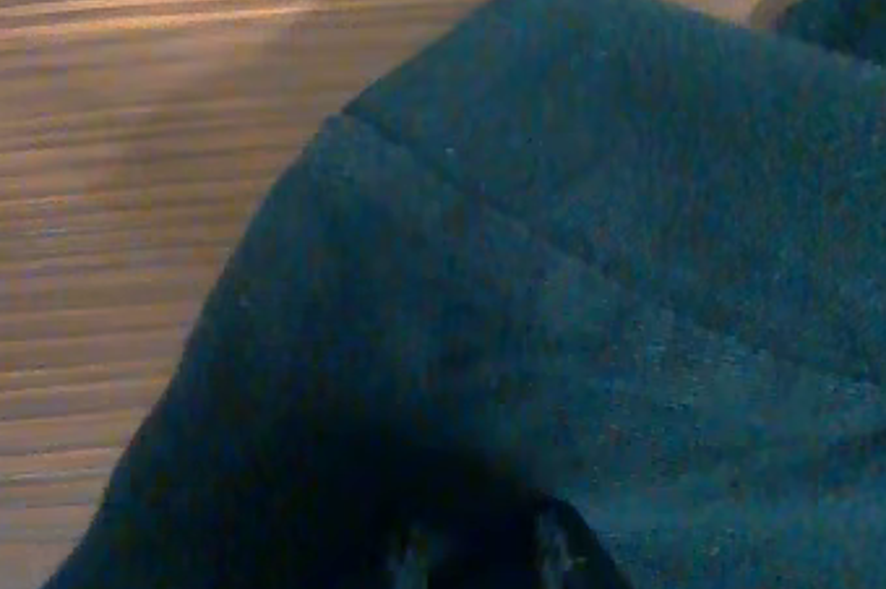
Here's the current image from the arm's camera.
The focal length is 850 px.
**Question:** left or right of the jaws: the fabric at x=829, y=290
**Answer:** right

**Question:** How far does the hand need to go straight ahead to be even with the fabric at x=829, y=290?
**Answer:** approximately 0.02 m

